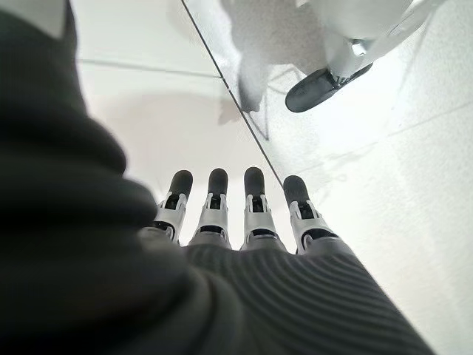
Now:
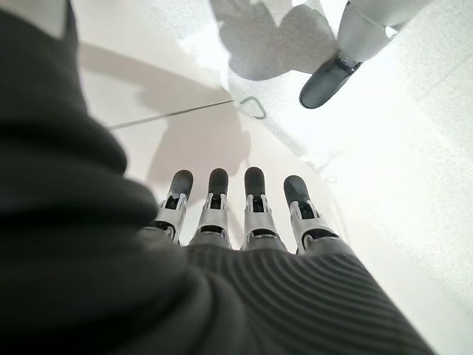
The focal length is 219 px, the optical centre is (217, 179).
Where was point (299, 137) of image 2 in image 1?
[274, 136]
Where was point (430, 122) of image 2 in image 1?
[395, 160]
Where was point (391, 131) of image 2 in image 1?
[357, 156]
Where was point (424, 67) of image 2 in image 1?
[408, 106]
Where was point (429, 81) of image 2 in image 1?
[407, 121]
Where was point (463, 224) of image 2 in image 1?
[392, 261]
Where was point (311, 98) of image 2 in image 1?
[296, 104]
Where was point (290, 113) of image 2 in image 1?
[273, 109]
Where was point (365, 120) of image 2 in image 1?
[337, 139]
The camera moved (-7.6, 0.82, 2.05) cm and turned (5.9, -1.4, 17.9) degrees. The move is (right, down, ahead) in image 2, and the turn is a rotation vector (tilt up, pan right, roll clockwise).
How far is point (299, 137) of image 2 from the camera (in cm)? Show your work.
In image 1: (274, 136)
Lens distortion: small
Without the rotation = (274, 136) rotated by (-5.9, 1.4, -17.9) degrees = (266, 143)
Parallax in x = 266 - 299 = -33 px
Pixels from centre = 266 - 217 = 49 px
Depth = (focal length × move right - pixels from centre × move ahead) / parallax = (219 × (-7.6) - 49 × 2.05) / (-33) = (-1664.4 - 100.45) / (-33) = -1764.85 / (-33) = 53.5 cm
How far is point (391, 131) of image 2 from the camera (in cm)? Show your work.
In image 1: (357, 156)
Lens distortion: small
Without the rotation = (357, 156) rotated by (-5.9, 1.4, -17.9) degrees = (352, 135)
Parallax in x = 352 - 391 = -39 px
Pixels from centre = 352 - 217 = 135 px
Depth = (focal length × move right - pixels from centre × move ahead) / parallax = (219 × (-7.6) - 135 × 2.05) / (-39) = (-1664.4 - 276.75) / (-39) = -1941.15 / (-39) = 49.8 cm
